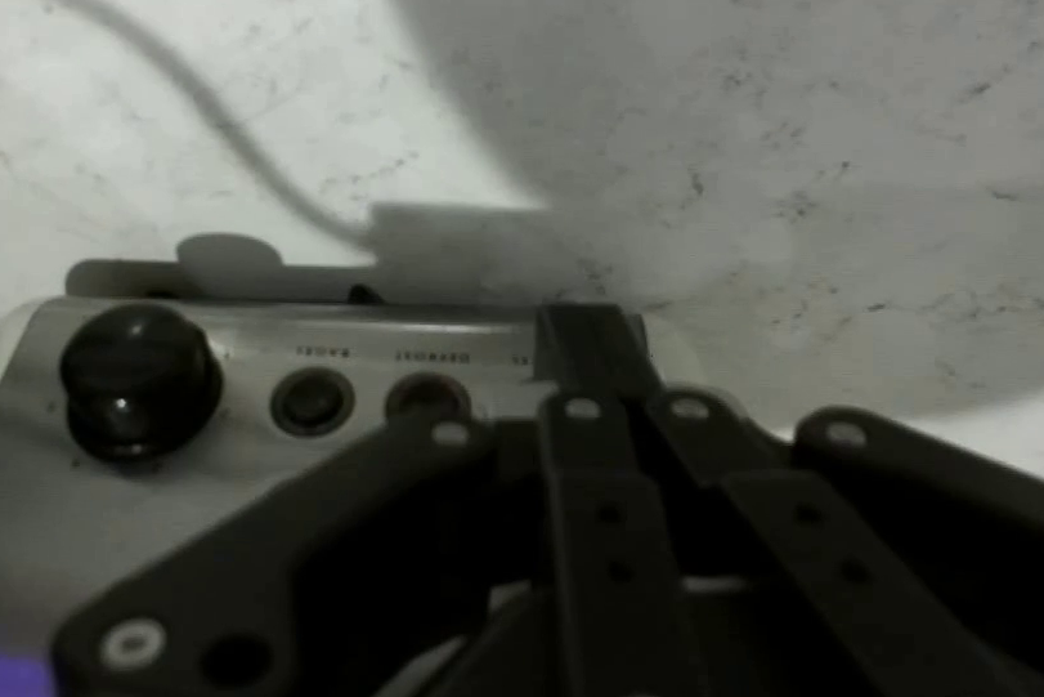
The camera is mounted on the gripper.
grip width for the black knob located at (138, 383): 28 mm.
